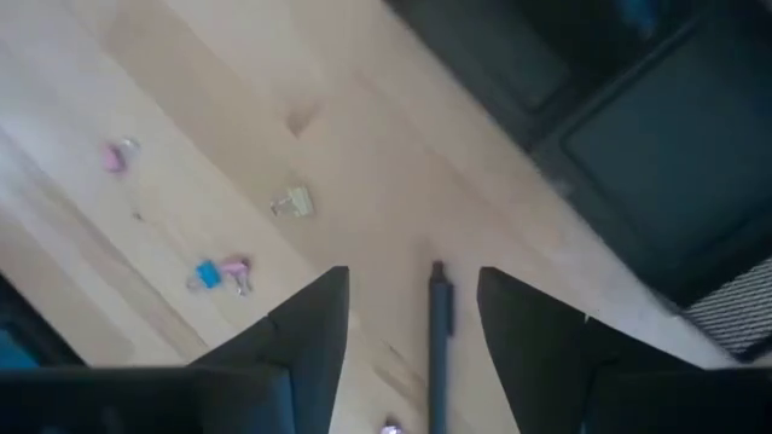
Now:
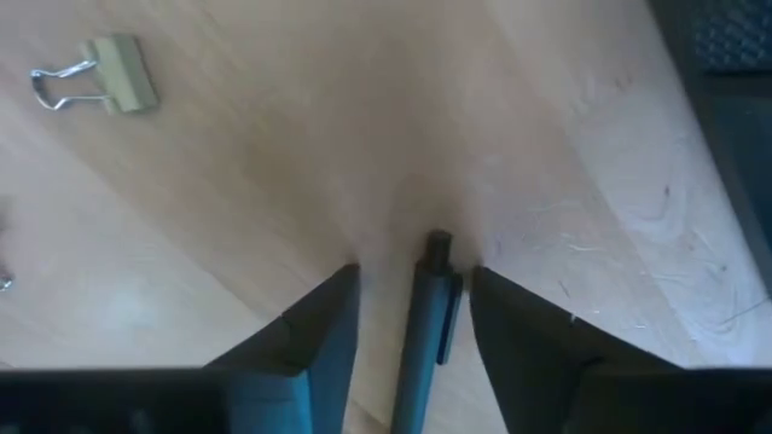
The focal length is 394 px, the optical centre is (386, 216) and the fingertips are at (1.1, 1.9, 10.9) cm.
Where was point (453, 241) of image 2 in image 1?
[445, 265]
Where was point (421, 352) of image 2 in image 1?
[437, 327]
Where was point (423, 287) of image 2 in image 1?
[432, 289]
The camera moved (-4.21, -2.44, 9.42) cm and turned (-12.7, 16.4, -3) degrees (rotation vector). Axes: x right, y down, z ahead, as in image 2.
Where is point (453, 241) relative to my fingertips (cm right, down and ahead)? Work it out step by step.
Match in image 1: (445, 265)
Lens distortion: small
Without the rotation = (445, 265) rotated by (12.7, -16.4, 3) degrees = (331, 177)
Disparity in x = 331 - 453 = -122 px
Pixels from centre = 331 - 386 = -55 px
Depth = (focal length * move right - pixels from centre * move ahead) / disparity = (394 * (-4.21) - (-55) * 9.42) / (-122) = (-1658.74 - (-518.1)) / (-122) = -1140.64 / (-122) = 9.3 cm
Right of the camera = (x - centre x) * depth / focal length = (453 - 386) * 9.3 / 394 = 1.6 cm
Down from the camera = (y - centre y) * depth / focal length = (241 - 216) * 9.3 / 394 = 0.6 cm
Offset = (right, down, depth) - fingertips = (1.6, 0.6, 9.3) - (1.1, 1.9, 10.9) = (0.5, -1.3, -1.6) cm
Between the fingers? maybe
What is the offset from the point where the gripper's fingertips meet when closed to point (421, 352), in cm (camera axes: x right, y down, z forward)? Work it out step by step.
Match in image 1: (437, 327)
Lens distortion: small
Without the rotation = (437, 327) rotated by (12.7, -16.4, 3) degrees = (320, 236)
Disparity in y = 236 - 352 = -116 px
Pixels from centre = 236 - 216 = 20 px
Depth = (focal length * move down - pixels from centre * move ahead) / disparity = (394 * (-2.44) - 20 * 9.42) / (-116) = (-961.36 - 188.4) / (-116) = -1149.76 / (-116) = 9.9 cm
Right of the camera = (x - centre x) * depth / focal length = (421 - 386) * 9.9 / 394 = 0.9 cm
Down from the camera = (y - centre y) * depth / focal length = (352 - 216) * 9.9 / 394 = 3.4 cm
Offset = (right, down, depth) - fingertips = (0.9, 3.4, 9.9) - (1.1, 1.9, 10.9) = (-0.2, 1.5, -1.0) cm
Between the fingers? maybe
